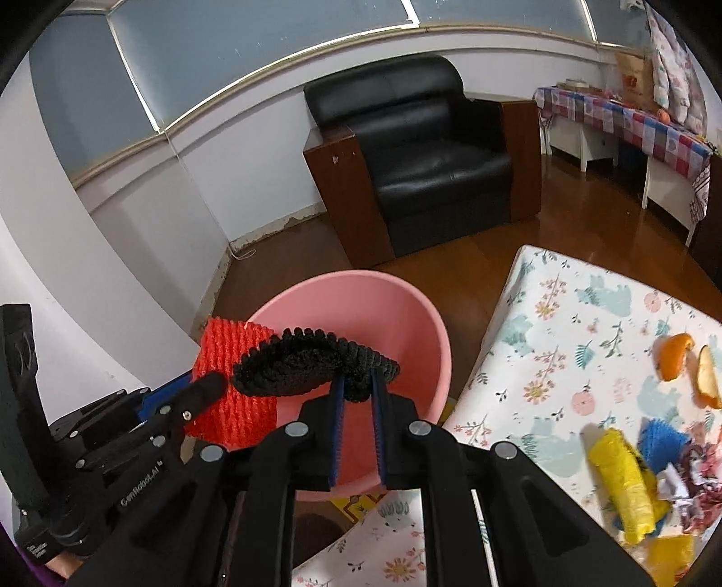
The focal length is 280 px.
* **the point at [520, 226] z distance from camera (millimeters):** 1025
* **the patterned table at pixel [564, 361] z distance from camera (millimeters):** 185
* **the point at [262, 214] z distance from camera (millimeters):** 1643
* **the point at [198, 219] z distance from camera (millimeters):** 1407
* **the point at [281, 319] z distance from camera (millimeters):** 307
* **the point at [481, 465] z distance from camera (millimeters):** 68
